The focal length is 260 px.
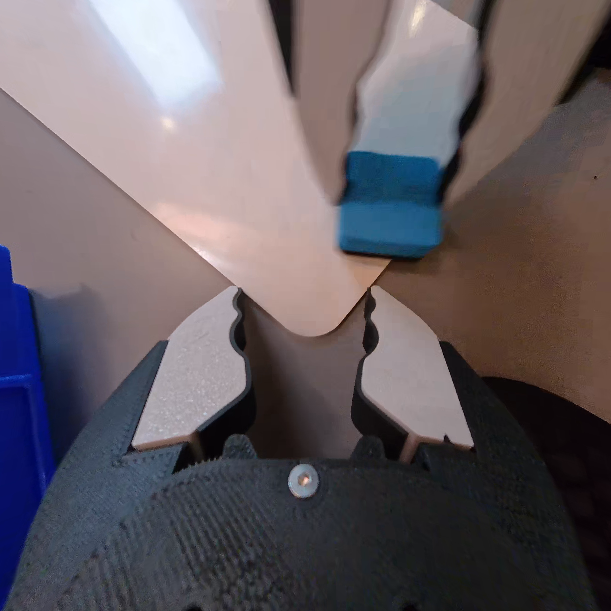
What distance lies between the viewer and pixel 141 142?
6.24 inches

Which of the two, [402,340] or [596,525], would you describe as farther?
[596,525]

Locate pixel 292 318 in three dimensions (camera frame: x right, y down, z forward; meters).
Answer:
(-0.007, 0.007, 0.143)

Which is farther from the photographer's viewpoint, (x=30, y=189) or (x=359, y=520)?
(x=30, y=189)

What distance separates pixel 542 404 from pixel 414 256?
9.5cm

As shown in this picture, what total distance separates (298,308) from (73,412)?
0.131m

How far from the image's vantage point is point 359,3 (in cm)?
7.2

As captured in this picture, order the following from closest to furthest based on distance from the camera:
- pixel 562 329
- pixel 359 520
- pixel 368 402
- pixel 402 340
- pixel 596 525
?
pixel 359 520
pixel 368 402
pixel 402 340
pixel 596 525
pixel 562 329

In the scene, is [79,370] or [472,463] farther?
[79,370]

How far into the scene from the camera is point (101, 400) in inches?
5.35

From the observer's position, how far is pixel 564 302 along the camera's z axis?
145 mm

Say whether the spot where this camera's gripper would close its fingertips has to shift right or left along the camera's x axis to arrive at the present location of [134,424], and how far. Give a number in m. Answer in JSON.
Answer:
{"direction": "left", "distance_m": 0.042}

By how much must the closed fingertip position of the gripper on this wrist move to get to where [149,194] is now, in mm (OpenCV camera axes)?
(-93, -58, 9)

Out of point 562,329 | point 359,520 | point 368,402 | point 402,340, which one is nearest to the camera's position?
point 359,520

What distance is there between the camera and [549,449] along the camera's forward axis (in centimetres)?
11.7

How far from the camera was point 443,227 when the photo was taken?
0.152 metres

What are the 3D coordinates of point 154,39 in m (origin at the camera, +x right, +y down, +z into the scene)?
(-0.100, -0.175, 0.169)

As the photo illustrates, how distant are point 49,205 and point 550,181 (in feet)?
0.988

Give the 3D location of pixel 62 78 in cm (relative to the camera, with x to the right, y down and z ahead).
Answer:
(-15.6, -14.6, 16.5)

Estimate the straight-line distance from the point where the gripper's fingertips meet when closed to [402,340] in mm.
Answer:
68

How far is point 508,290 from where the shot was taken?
14.6 cm

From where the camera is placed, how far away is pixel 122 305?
14.4 centimetres

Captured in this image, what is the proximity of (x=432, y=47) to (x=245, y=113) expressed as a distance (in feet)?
0.431

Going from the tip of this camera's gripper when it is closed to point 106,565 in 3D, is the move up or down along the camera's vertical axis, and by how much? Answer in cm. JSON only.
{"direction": "down", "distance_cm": 4.9}

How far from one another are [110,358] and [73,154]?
12.8cm

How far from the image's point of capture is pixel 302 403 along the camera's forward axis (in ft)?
0.448

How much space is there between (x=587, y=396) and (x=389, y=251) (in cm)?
13.2
